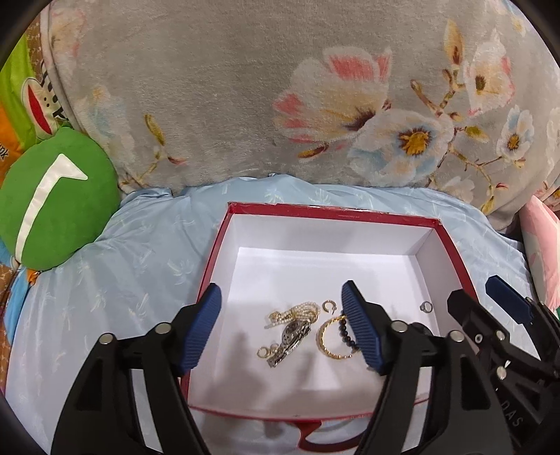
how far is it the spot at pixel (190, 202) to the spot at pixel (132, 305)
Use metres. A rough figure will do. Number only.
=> 0.22
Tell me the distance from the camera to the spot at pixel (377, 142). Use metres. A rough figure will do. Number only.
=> 0.34
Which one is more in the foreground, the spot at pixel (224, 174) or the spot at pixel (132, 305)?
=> spot at pixel (132, 305)
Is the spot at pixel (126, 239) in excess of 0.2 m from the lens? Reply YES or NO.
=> YES
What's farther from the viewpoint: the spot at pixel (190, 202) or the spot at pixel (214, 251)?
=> spot at pixel (190, 202)
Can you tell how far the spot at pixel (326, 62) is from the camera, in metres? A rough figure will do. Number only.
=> 0.23
